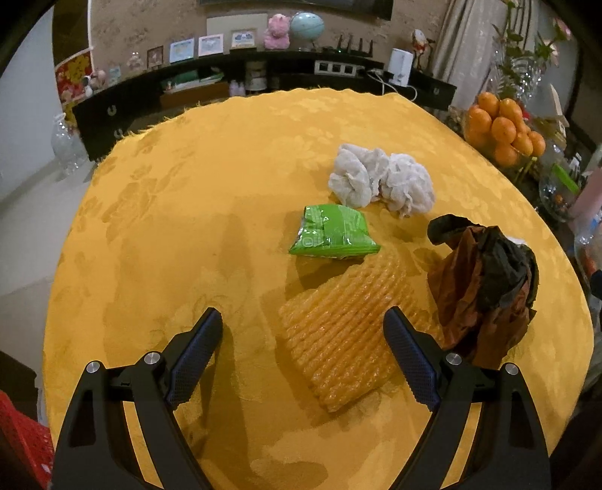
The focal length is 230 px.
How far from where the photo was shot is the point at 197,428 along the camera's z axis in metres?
0.080

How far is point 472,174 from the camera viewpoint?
0.260m

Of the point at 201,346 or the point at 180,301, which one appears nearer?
the point at 201,346

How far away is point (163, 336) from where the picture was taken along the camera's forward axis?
0.107m

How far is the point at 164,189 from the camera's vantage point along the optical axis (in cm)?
18.2

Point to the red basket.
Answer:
(19, 441)

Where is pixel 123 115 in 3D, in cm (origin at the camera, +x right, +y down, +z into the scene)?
(-89.0, -67.5, 74.9)

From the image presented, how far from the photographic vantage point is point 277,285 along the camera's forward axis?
134 millimetres

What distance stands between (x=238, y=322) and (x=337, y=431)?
0.077 m

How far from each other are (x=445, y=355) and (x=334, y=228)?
0.306ft

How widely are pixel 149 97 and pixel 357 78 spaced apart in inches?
42.30

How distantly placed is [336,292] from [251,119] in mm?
277

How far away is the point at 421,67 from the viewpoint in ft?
3.807

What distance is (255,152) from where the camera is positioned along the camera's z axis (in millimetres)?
225

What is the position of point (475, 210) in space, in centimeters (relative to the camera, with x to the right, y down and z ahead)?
(19.5, -4.6, 20.6)

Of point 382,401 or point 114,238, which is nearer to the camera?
point 382,401

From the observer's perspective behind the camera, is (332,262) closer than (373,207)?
Yes

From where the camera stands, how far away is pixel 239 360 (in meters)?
0.106
